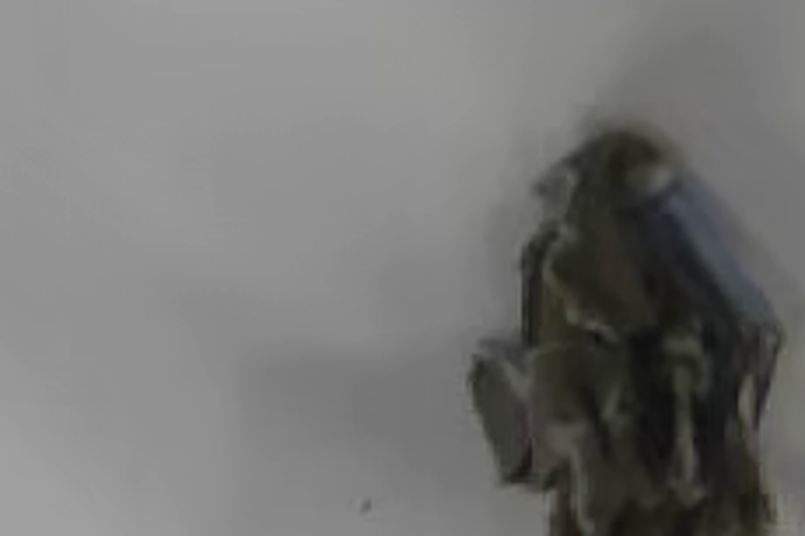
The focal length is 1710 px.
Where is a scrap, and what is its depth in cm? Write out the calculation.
Position in the image: (645, 411)
Opposite edges: (487, 443), (760, 427)
Size in pixels = sqrt((760 - 487)^2 + (443 - 427)^2) = 273 px
Physical size: about 2.5 cm
Depth = focal length * physical size / size in pixels = 1710 * 2.5 / 273 = 15.7 cm
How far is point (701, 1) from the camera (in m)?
0.145
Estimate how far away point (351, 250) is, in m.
0.157
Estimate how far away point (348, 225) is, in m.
0.156
